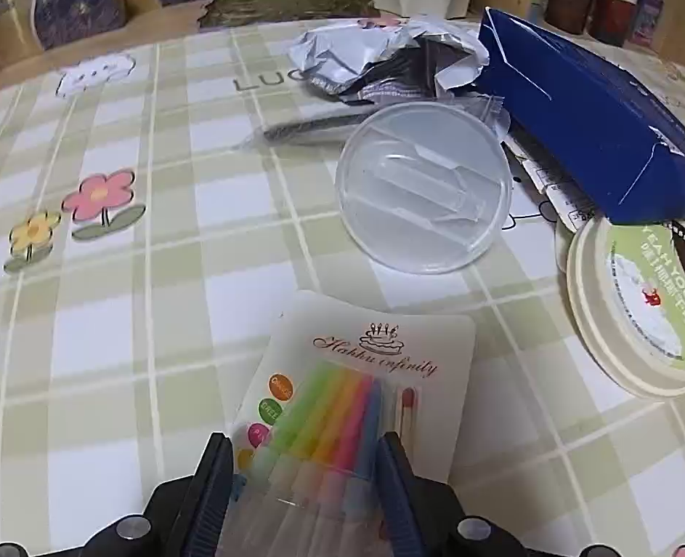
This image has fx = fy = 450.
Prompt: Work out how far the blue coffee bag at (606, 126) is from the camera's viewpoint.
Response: 150 mm.

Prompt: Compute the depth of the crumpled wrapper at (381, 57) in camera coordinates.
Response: 221 mm.

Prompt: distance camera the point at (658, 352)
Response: 137 mm.

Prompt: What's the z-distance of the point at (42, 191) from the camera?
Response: 206 mm.

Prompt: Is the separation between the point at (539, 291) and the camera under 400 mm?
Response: Yes.

